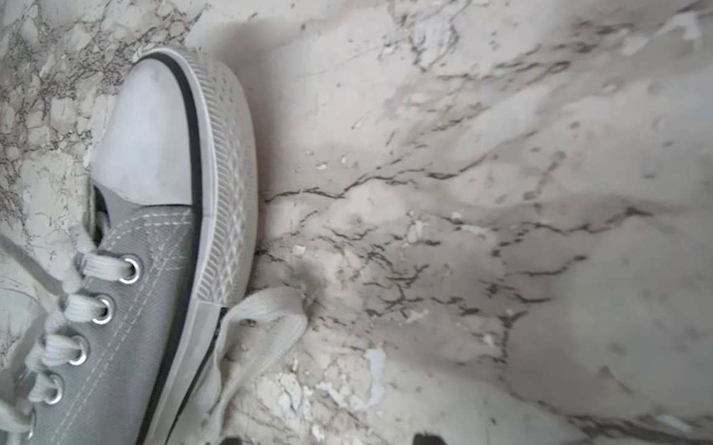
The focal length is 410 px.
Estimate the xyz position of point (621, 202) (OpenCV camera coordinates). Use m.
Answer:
(0.066, -0.004, 0.111)

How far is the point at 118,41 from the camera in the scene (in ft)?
0.776

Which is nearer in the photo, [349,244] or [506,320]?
[506,320]

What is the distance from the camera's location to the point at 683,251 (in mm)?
104

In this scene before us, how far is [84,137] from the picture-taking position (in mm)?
244

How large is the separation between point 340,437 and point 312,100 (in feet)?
0.379

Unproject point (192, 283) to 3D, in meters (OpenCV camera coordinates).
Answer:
(-0.059, 0.020, 0.142)

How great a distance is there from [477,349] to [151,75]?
5.46 inches

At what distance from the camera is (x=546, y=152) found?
0.395ft

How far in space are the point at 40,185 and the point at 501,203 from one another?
298 mm

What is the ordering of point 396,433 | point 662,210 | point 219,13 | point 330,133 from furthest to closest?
point 219,13, point 330,133, point 396,433, point 662,210

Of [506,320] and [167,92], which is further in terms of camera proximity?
[167,92]

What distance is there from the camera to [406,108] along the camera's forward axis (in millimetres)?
142

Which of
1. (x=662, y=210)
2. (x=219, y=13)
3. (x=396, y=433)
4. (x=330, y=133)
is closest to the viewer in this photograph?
(x=662, y=210)

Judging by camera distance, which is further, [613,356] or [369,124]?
[369,124]

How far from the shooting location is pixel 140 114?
141 millimetres

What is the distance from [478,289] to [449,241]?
0.016m

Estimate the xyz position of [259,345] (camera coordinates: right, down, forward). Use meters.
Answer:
(-0.039, 0.046, 0.159)

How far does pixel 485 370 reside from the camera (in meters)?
0.120

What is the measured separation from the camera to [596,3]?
0.119 meters

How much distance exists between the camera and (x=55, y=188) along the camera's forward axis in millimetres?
255

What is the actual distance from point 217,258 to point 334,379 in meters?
0.058

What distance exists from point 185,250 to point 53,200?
0.603 ft
